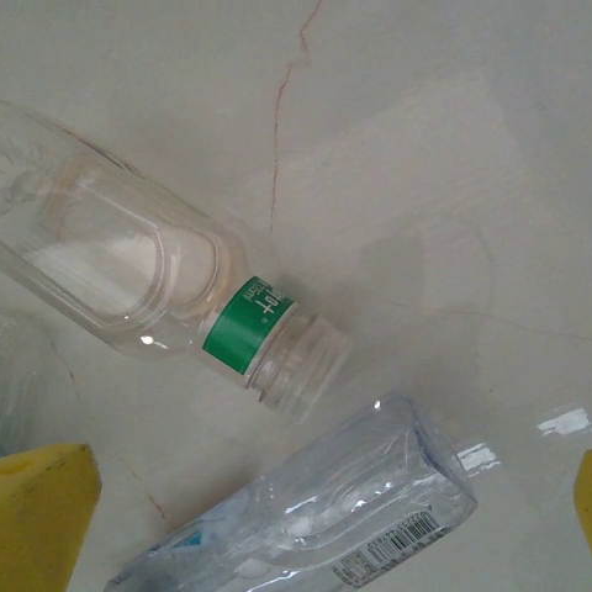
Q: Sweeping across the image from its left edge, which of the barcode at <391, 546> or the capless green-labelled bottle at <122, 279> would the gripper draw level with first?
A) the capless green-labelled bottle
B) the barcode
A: A)
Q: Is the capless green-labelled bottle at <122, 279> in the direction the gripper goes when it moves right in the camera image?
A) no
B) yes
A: A)
